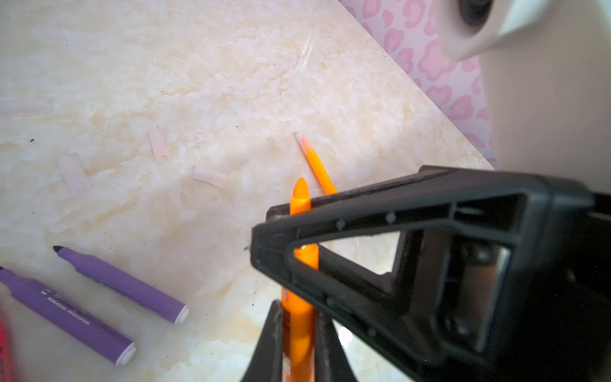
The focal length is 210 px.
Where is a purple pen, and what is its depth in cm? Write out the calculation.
Pixel: (94, 268)
Opposite edges: (53, 247), (186, 317)
Size in pixels = sqrt((186 - 53)^2 + (317 - 247)^2) = 150 px
Real size: about 12.5 cm
Depth = focal length * real size / size in pixels = 210 * 12.5 / 150 = 17.5 cm
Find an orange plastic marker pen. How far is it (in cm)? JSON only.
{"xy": [317, 166], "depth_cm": 31.2}
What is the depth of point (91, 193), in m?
0.21
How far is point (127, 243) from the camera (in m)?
0.21
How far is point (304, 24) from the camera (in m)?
0.49
